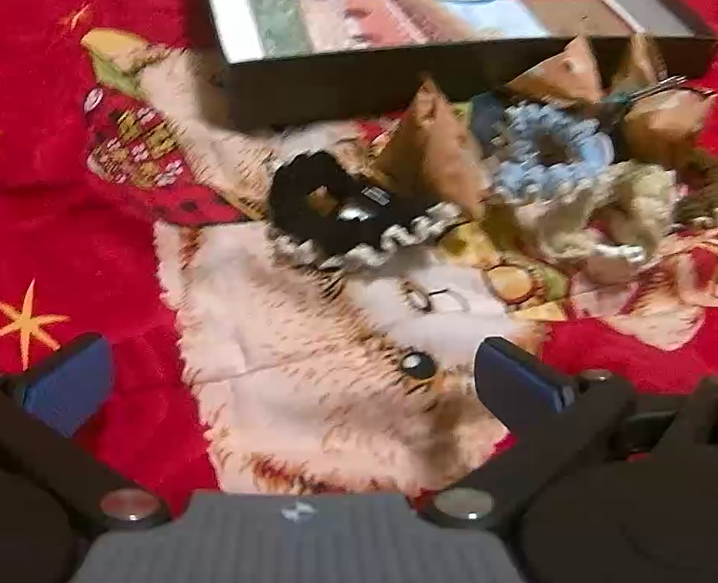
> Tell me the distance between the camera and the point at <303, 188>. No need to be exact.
22 centimeters
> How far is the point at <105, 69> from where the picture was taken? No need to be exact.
27 centimeters
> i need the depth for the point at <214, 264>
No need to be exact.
21 centimeters
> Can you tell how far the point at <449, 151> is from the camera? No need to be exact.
22 centimeters
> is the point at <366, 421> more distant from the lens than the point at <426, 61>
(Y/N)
N
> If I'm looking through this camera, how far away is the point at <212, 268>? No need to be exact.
21 centimeters
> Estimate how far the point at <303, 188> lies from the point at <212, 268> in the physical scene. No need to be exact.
5 centimeters
